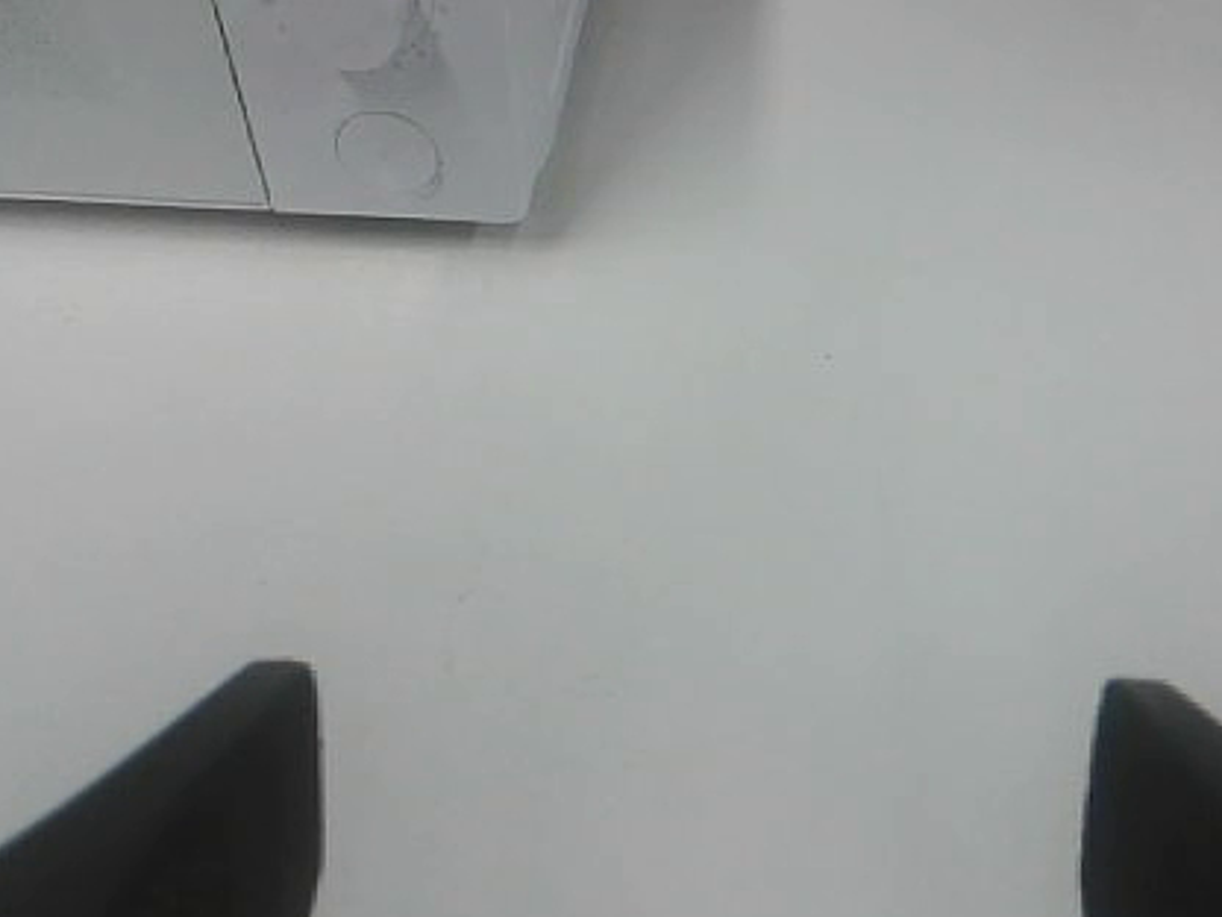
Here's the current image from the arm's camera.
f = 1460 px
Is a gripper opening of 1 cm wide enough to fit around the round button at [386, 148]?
No.
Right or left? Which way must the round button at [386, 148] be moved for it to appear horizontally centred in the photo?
right
